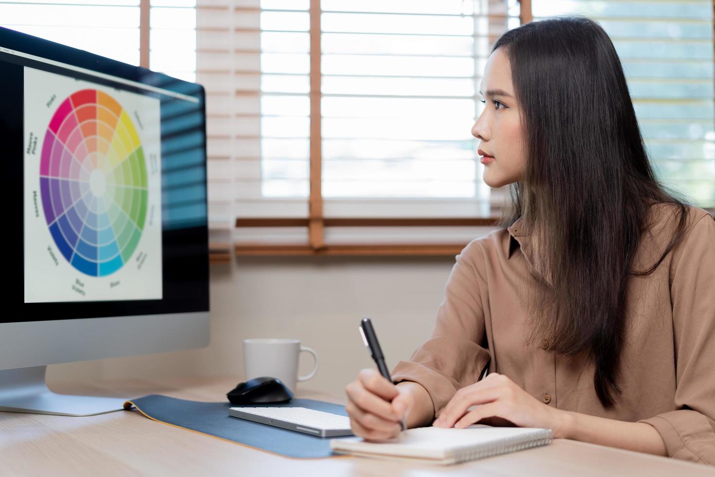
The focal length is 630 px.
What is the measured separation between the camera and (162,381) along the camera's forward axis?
1.30 meters

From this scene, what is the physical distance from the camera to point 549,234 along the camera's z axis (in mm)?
1042

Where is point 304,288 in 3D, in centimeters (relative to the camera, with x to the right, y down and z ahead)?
(-13, 12, 156)

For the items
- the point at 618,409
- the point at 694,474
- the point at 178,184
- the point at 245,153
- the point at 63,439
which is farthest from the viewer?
the point at 245,153

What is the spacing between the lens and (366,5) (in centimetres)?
162

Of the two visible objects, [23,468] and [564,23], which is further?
[564,23]

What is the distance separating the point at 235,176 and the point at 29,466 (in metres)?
0.98

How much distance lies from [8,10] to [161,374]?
2.99 feet

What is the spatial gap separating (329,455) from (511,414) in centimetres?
24

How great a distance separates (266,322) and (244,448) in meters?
0.86

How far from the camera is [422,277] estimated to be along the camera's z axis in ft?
5.31

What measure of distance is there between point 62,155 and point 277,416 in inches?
22.4

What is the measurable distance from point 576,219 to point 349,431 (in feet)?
1.66

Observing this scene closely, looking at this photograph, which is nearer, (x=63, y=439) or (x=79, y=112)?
(x=63, y=439)

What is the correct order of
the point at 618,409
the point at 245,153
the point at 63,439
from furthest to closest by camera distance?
the point at 245,153
the point at 618,409
the point at 63,439

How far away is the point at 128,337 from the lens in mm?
1104

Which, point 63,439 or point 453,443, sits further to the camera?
point 63,439

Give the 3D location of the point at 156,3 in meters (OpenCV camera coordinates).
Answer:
(-0.48, -0.56, 1.51)

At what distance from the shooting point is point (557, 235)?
3.36ft

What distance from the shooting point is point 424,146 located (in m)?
1.63

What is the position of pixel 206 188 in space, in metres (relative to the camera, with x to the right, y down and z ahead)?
(-0.31, -0.10, 1.29)

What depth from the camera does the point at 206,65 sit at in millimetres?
1522

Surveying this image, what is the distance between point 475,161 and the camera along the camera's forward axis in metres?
1.65
